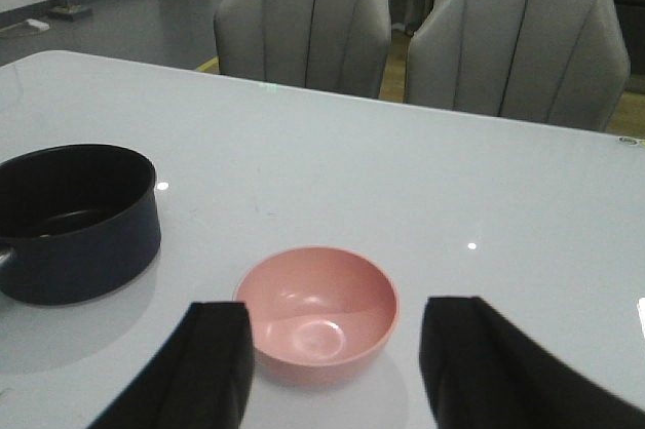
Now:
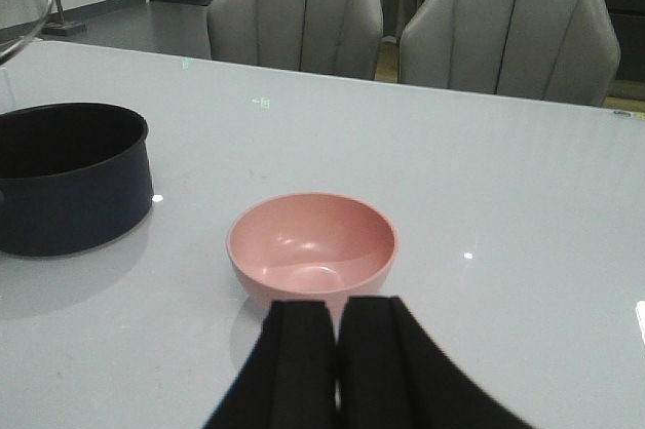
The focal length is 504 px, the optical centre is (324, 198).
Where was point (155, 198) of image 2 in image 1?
[162, 239]
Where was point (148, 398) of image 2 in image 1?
out of view
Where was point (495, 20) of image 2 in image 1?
[504, 28]
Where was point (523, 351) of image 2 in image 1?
hidden
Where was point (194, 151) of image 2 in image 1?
[201, 182]
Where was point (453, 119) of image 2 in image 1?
[458, 146]
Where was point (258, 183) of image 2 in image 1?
[263, 220]
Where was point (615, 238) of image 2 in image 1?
[615, 288]
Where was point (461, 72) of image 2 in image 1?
[468, 83]
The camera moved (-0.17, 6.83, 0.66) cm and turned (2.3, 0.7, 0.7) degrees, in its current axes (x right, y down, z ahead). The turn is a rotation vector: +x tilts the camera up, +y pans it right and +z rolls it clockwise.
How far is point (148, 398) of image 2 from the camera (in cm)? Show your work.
In image 1: out of view, so can't triangulate
Depth by eye ~ 33.6 cm
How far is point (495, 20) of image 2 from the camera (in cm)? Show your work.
In image 1: (504, 28)
Lens distortion: small
Corrected for the turn = (504, 28) rotated by (-2.3, -0.7, -0.7) degrees = (493, 49)
Parallax in y = 49 - 20 = 29 px
Pixels from centre = 49 - 198 = -149 px
Depth = (focal length * move down - pixels from centre * move ahead) / parallax = (504 * 6.83 - (-149) * 0.66) / 29 = (3442.32 - (-98.34)) / 29 = 3540.66 / 29 = 122.1 cm
